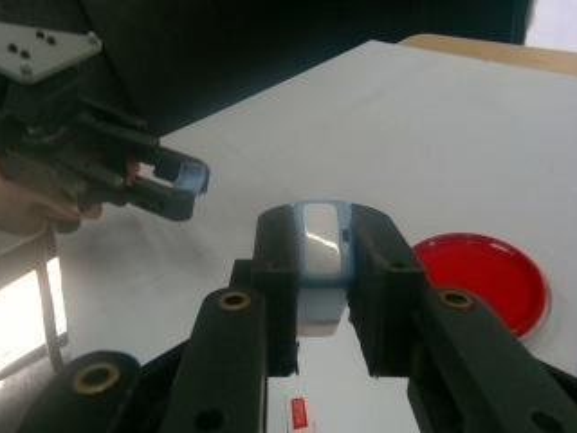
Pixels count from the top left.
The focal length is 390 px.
> Determine the additional camera distance of the spot at pixel [242, 49] over the pale blue-and-white case near [320, 246].
A) 110.2 cm B) 234.9 cm
A)
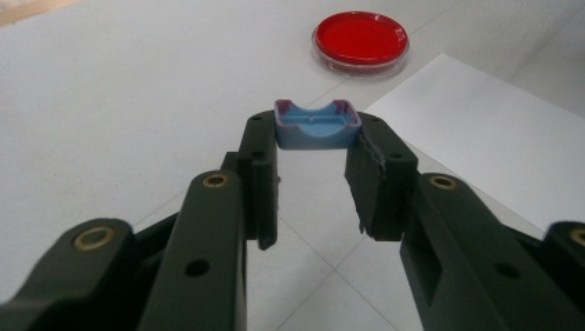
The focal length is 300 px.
> Determine the additional camera distance of the spot at pixel [120, 17] over the paper near [476, 151].
A) 23.9 cm B) 11.0 cm
B)
